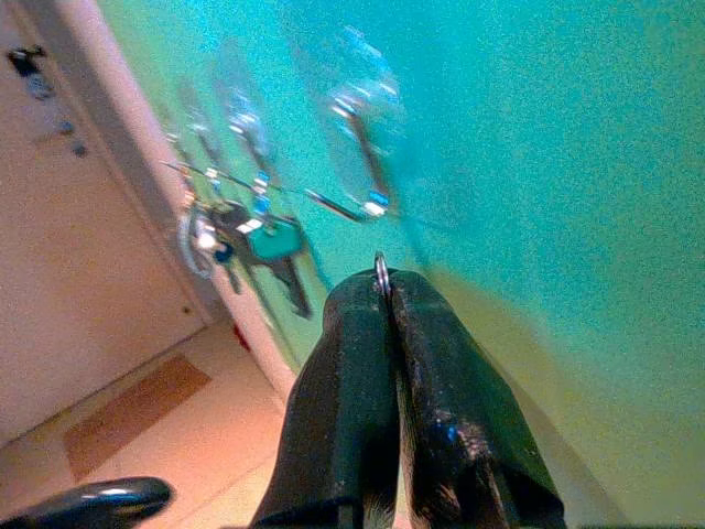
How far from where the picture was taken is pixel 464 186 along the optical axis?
0.083 metres

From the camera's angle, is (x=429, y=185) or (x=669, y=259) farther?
(x=429, y=185)

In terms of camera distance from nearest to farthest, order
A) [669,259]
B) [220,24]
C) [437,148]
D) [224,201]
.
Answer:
1. [669,259]
2. [437,148]
3. [220,24]
4. [224,201]

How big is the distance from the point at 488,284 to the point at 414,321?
0.063 feet

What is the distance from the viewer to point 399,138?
91mm

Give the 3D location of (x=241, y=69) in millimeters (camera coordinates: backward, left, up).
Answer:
(-141, 35, 60)

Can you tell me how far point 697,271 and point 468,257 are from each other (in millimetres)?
41

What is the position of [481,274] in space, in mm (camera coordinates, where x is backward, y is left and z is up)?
(-90, -26, -3)

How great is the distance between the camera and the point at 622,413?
0.079m

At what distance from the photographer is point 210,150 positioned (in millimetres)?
242

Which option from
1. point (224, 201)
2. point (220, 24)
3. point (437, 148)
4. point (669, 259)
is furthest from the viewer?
point (224, 201)

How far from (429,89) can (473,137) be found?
1.2 centimetres

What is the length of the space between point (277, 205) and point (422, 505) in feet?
0.438

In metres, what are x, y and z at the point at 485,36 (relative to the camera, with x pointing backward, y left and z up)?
(-0.064, -0.019, 0.032)

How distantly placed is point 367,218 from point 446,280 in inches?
1.11

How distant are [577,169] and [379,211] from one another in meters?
0.055

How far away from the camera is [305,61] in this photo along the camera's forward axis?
0.105 m

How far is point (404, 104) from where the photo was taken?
8.5 centimetres

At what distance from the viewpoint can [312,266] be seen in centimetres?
18.3

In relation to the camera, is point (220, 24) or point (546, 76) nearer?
point (546, 76)

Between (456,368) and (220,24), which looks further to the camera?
(220,24)

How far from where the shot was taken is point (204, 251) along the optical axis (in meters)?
0.322

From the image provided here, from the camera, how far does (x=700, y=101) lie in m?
0.048
